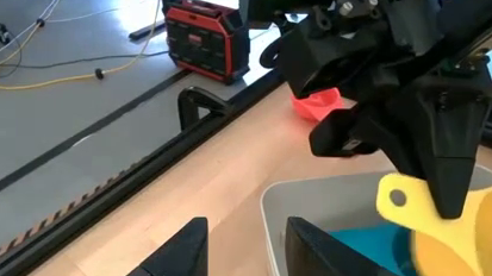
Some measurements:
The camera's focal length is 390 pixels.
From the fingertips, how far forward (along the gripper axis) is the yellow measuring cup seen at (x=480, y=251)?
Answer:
Around 0.116 m to go.
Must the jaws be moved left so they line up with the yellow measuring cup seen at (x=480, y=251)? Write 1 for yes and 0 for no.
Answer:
0
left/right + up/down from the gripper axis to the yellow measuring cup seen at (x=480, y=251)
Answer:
You'd move 0.163 m right and 0.081 m down.
